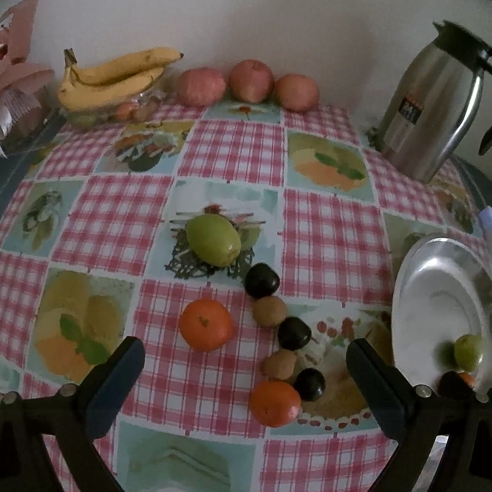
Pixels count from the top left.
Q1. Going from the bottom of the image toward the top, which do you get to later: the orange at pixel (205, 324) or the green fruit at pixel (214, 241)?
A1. the green fruit

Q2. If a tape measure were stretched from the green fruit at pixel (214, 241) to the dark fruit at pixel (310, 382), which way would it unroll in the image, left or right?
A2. right

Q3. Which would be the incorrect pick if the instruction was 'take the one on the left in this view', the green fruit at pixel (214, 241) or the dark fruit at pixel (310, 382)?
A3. the dark fruit

